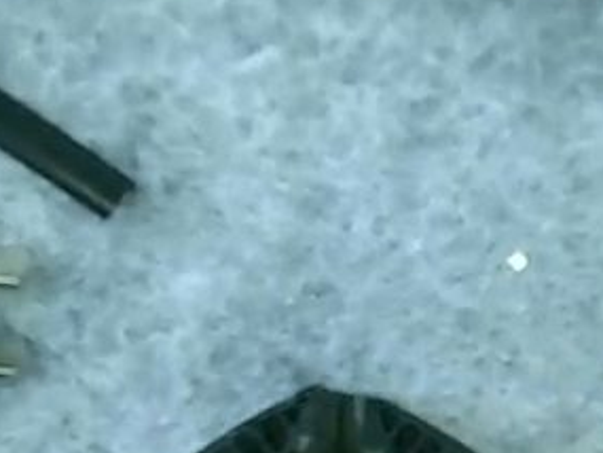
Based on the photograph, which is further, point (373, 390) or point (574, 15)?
point (373, 390)

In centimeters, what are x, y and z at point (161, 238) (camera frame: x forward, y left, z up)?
(10.6, 1.5, -0.1)

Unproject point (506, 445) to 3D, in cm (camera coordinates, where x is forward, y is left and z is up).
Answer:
(11.2, -2.5, -2.6)

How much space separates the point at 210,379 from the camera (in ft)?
0.374

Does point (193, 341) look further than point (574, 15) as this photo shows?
Yes

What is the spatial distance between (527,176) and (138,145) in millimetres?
40

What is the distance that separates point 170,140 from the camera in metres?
0.101

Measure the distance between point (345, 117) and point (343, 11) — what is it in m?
0.011

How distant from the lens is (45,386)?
0.118m

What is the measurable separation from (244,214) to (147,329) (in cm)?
1.9

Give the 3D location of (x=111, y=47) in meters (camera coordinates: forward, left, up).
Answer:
(0.097, 0.018, 0.018)

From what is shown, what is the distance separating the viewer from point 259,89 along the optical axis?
96 millimetres

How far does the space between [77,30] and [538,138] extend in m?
0.047

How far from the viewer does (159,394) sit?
0.116 metres

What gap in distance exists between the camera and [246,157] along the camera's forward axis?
0.329 ft

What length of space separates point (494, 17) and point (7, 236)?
0.189 ft

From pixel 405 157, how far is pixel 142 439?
1.96 inches

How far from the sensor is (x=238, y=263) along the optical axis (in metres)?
0.106

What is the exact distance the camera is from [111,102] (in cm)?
10.0

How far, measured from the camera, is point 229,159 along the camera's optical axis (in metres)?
0.101
